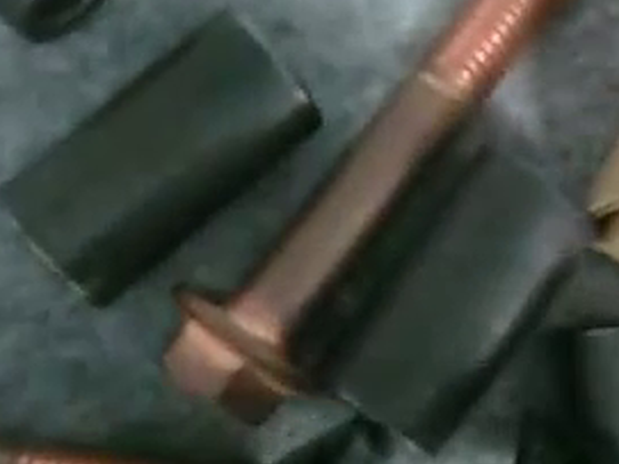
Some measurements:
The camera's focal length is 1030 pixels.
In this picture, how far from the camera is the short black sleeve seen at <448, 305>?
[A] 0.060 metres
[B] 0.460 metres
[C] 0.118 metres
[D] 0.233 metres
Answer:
[C]
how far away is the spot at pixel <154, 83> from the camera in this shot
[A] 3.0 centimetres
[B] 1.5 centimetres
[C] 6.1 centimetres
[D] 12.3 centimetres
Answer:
[D]
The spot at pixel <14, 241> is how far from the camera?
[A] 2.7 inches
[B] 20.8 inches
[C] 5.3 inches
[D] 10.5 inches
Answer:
[C]
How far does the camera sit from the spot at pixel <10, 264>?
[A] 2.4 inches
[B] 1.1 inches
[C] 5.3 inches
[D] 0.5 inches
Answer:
[C]
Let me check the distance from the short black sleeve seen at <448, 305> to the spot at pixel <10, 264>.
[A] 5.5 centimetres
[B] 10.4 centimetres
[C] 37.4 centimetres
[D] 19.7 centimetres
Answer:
[A]
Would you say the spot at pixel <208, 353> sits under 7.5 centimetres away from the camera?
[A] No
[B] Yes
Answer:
[A]
